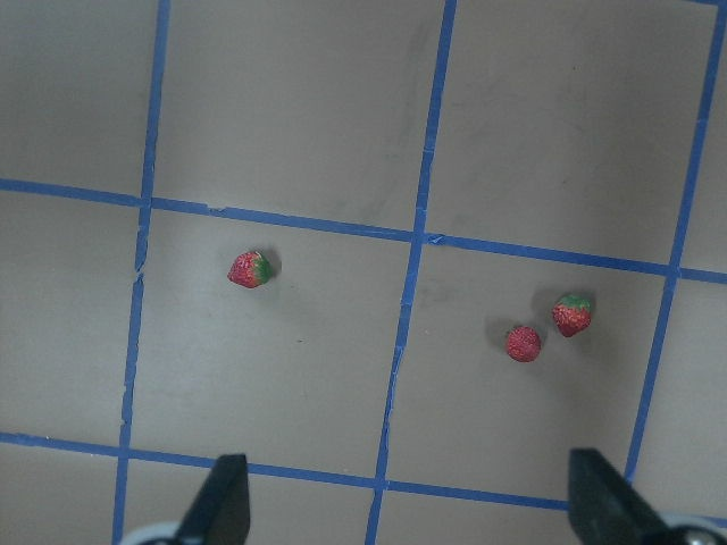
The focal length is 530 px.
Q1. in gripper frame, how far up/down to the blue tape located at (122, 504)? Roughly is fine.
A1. Down: 8 in.

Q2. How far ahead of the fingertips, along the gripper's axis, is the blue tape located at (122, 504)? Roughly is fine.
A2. Approx. 12 in.

